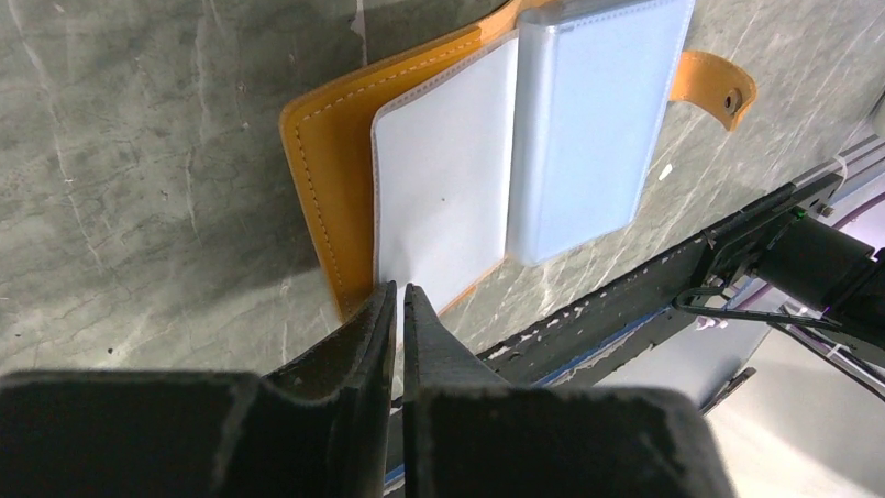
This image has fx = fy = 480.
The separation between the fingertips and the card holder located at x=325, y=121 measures 6.2 centimeters.
